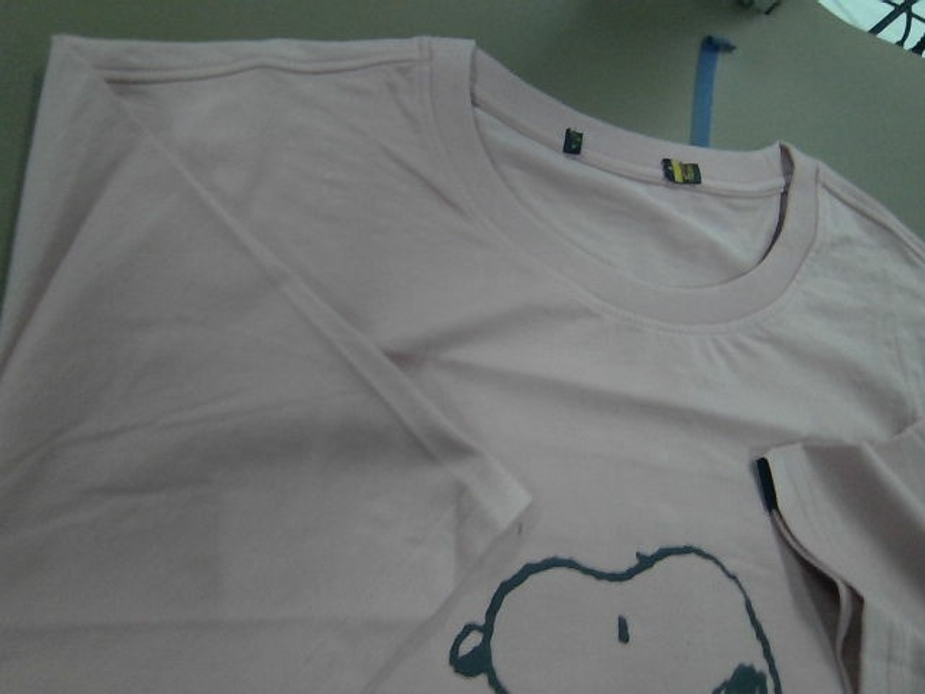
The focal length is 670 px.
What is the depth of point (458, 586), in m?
0.216
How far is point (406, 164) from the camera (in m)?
0.258
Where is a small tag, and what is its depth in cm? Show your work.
Pixel: (680, 172)
Opposite edges: (664, 170), (700, 173)
Size in the image = √((700 - 664)² + (173 - 170)²) = 36 px
Real size ≈ 1.6 cm
Distance = focal length × real size / size in the image = 670 × 1.6 / 36 = 29.8 cm
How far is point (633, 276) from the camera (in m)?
0.273
